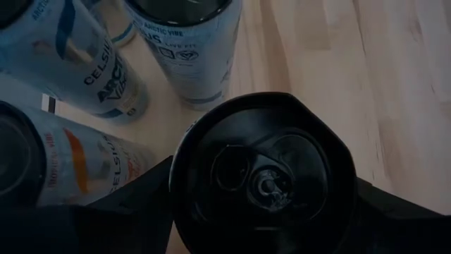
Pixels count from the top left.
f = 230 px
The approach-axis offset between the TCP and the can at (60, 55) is 1.9 centimetres.
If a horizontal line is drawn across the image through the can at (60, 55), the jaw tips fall below it.
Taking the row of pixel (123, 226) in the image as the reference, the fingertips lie above it.
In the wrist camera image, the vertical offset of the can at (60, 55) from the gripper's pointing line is 5.2 centimetres up.
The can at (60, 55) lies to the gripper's left.
